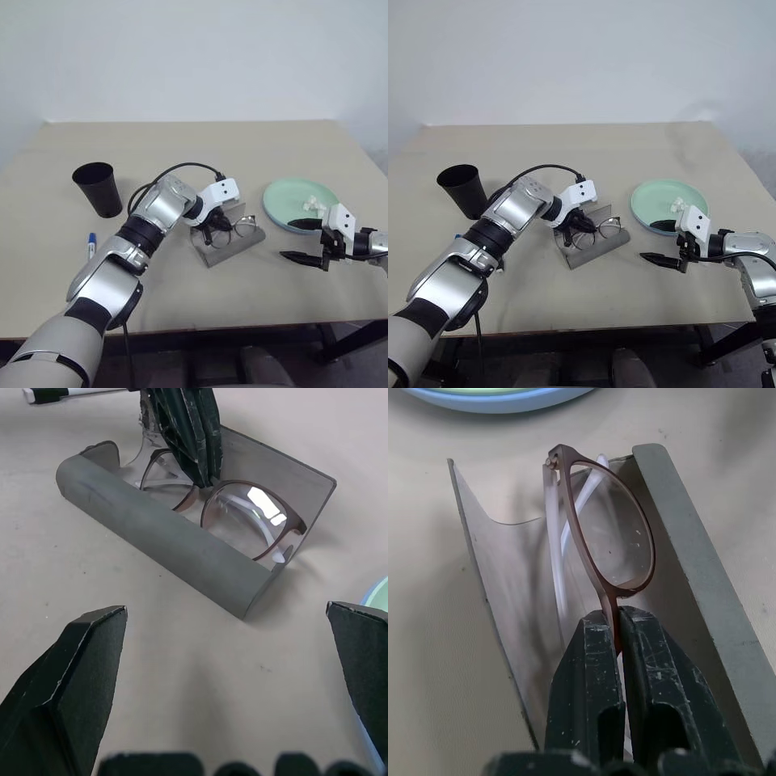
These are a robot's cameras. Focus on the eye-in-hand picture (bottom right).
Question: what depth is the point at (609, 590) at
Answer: Roughly 10.9 cm.

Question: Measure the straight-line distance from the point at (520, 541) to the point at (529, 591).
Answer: Roughly 3.1 cm.

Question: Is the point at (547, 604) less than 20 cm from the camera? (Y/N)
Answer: Y.

